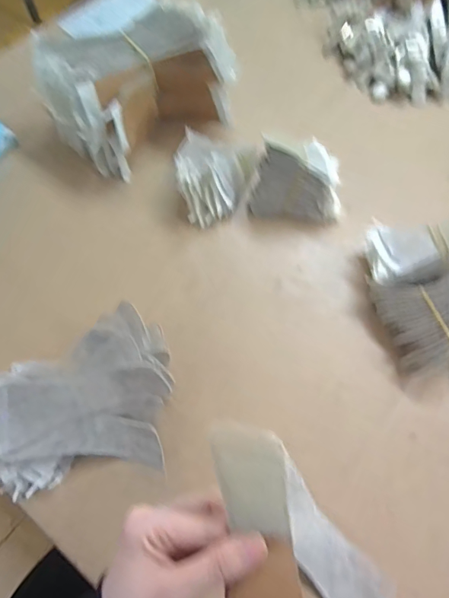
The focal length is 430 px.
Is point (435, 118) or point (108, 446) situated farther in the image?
point (435, 118)

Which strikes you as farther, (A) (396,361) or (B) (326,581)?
(A) (396,361)

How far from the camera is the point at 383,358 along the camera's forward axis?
17.66 inches

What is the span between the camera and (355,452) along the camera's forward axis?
0.415 metres

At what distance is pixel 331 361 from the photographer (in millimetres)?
452

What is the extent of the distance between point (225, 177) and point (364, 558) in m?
0.403

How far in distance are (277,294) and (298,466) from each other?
18.2 centimetres

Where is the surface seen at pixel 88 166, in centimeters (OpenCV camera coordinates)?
(-17.9, -17.5, 57.0)

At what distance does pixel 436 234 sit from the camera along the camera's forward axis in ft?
1.412

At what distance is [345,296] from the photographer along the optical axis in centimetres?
47.8

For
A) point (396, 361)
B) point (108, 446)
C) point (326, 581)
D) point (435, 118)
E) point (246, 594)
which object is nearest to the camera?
point (246, 594)

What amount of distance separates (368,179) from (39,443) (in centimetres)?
47.7

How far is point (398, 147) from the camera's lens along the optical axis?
1.879 feet

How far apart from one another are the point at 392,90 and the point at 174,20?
311 millimetres

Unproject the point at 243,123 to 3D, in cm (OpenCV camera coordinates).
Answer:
(2.6, -23.3, 57.5)

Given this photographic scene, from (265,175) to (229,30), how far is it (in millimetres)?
336

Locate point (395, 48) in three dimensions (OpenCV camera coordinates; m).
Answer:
(0.234, -0.344, 0.598)

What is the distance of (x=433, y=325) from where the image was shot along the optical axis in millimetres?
425

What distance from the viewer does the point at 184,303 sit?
1.585ft

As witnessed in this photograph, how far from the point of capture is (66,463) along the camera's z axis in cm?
40.1

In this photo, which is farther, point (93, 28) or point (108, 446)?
point (93, 28)

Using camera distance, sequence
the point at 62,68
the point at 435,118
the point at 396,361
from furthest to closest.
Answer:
the point at 435,118 > the point at 62,68 > the point at 396,361

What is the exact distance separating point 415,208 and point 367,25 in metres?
0.300
